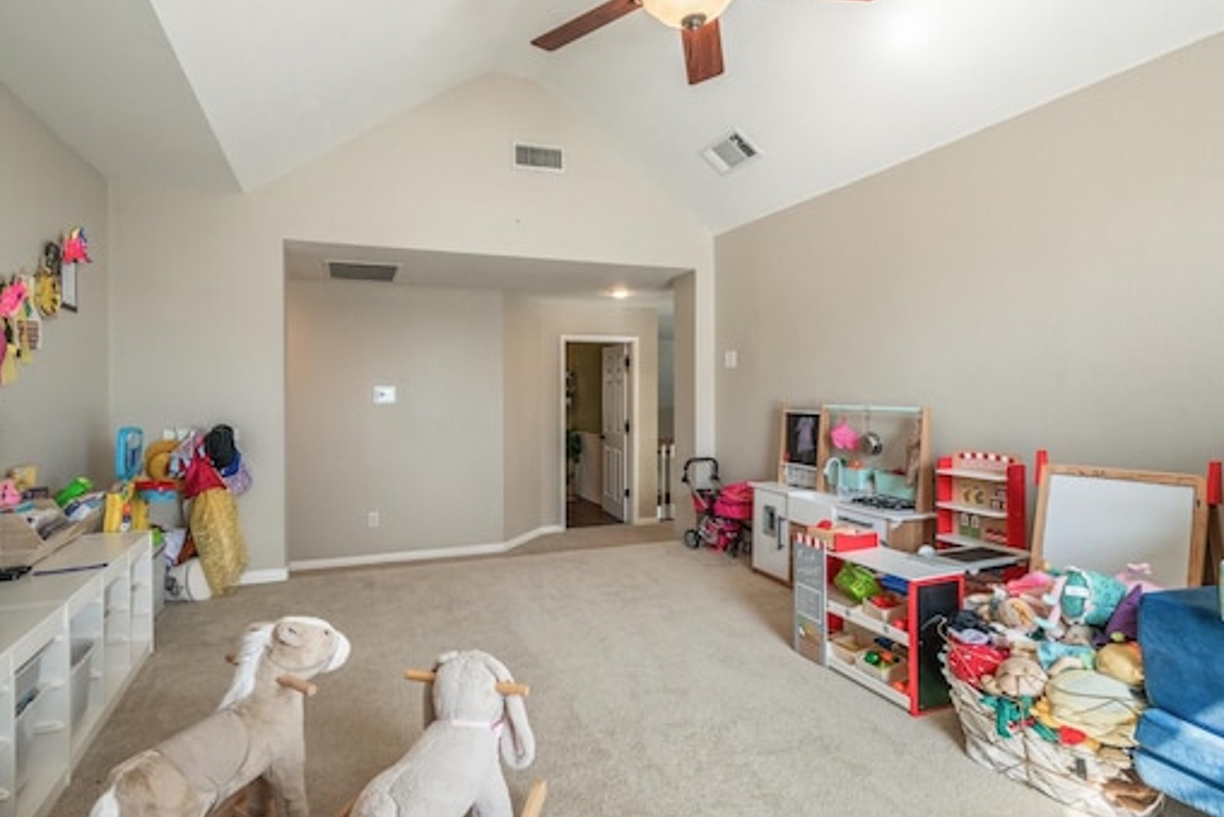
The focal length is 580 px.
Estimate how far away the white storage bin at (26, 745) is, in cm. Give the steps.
Edges: (31, 690), (19, 790)
Actual size ≈ 28.2 cm
Size in pixels = √((31 - 19)² + (790 - 690)²) = 101 px
Depth = focal length × actual size / size in pixels = 580 × 28.2 / 101 = 161.9 cm
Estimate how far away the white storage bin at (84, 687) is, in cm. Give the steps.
Edges: (83, 639), (79, 723)
Actual size ≈ 28.1 cm
Size in pixels = √((83 - 79)² + (723 - 639)²) = 84 px
Depth = focal length × actual size / size in pixels = 580 × 28.1 / 84 = 194.0 cm
